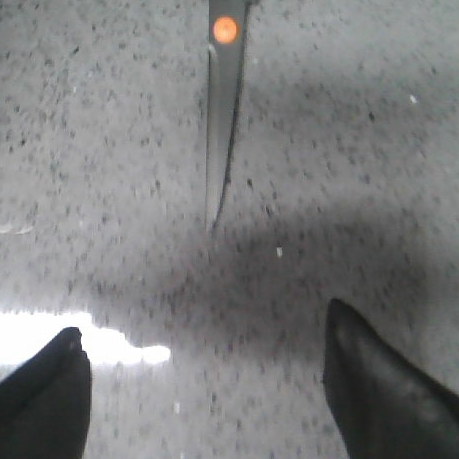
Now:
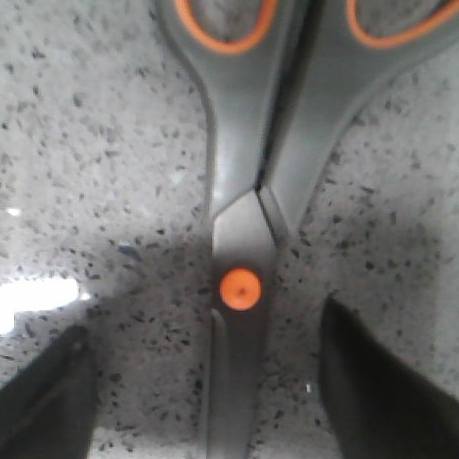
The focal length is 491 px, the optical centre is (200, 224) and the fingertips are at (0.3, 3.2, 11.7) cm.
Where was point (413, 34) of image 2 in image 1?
out of view
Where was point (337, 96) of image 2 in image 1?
out of view
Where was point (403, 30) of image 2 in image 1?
out of view
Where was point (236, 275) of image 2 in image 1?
[222, 18]
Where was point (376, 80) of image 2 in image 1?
out of view
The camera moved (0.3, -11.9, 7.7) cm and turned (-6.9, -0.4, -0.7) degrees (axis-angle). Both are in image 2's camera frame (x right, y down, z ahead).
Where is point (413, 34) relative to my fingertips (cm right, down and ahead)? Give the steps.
Match in image 1: out of view, so can't triangulate
Estimated depth ≈ 11.0 cm
Right of the camera = (x − centre x) × depth / focal length = (413 − 200) × 11.0 / 491 = 4.8 cm
Down from the camera = (y − centre y) × depth / focal length = (34 − 224) × 11.0 / 491 = -4.3 cm
From the fingertips = (right, down, depth) − fingertips = (4.8, -4.3, 11.0) − (0.3, 3.2, 11.7) = (4.5, -7.5, -0.7) cm
If I closed now, would that point be between the fingertips? no
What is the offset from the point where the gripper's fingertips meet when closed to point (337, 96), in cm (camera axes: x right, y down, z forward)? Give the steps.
Match in image 1: out of view, so can't triangulate
Estimated depth ≈ 11.2 cm
Right of the camera = (x − centre x) × depth / focal length = (337 − 200) × 11.2 / 491 = 3.1 cm
Down from the camera = (y − centre y) × depth / focal length = (96 − 224) × 11.2 / 491 = -2.9 cm
From the fingertips = (right, down, depth) − fingertips = (3.1, -2.9, 11.2) − (0.3, 3.2, 11.7) = (2.8, -6.1, -0.5) cm
If I closed now, would that point be between the fingertips? no
